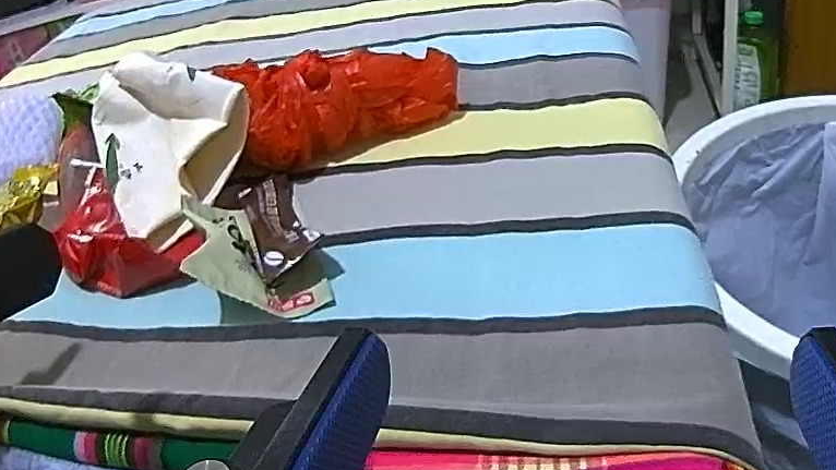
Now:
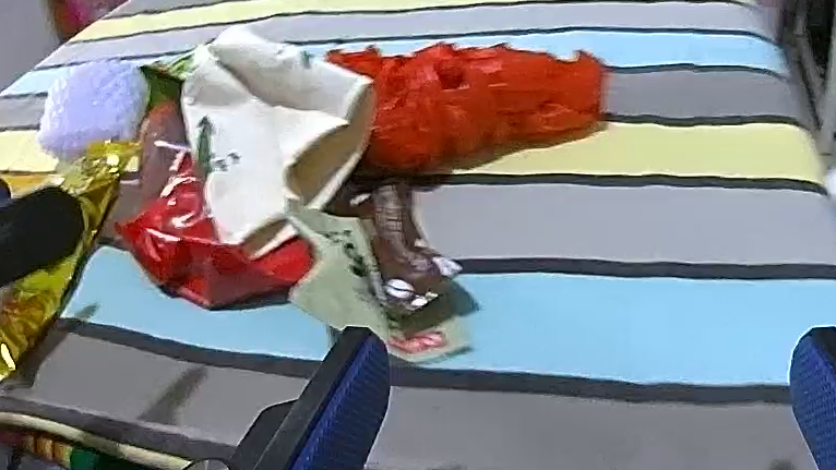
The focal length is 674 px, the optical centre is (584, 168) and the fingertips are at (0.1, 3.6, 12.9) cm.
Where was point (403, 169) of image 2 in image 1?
[281, 165]
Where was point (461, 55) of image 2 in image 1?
[325, 60]
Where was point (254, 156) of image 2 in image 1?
[154, 165]
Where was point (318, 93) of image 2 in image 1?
[202, 102]
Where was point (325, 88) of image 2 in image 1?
[208, 97]
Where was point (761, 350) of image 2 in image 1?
[583, 285]
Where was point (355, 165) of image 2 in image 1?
[237, 162]
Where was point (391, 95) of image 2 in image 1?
[265, 100]
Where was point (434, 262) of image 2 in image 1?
[303, 234]
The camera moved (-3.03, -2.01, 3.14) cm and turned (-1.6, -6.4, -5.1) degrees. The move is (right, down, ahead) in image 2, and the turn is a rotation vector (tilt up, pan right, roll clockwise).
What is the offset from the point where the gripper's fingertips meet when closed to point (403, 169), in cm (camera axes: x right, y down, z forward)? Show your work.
In image 1: (281, 165)
Lens distortion: noticeable, but triangulation still works here
With the camera's turn undone = (281, 165) rotated by (1.6, 6.4, 5.1) degrees = (369, 124)
Disparity in y = 124 - 169 = -45 px
Pixels from centre = 124 - 168 = -44 px
Depth = (focal length * move down - pixels from centre * move ahead) / disparity = (674 * (-2.01) - (-44) * 3.14) / (-45) = (-1354.74 - (-138.16)) / (-45) = -1216.58 / (-45) = 27.0 cm
Right of the camera ~ -7.4 cm
Down from the camera ~ 0.0 cm
Offset = (right, down, depth) - fingertips = (-7.4, 0.0, 27.0) - (0.1, 3.6, 12.9) = (-7.5, -3.6, 14.1) cm
Between the fingers? no
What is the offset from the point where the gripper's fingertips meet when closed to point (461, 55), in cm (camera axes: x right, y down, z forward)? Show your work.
In image 1: (325, 60)
Lens distortion: too large to triangulate
Depth by eye ~ 27.1 cm
Right of the camera ~ -5.1 cm
Down from the camera ~ -4.7 cm
Offset = (right, down, depth) - fingertips = (-5.1, -4.7, 27.1) - (0.1, 3.6, 12.9) = (-5.2, -8.3, 14.2) cm
Between the fingers? no
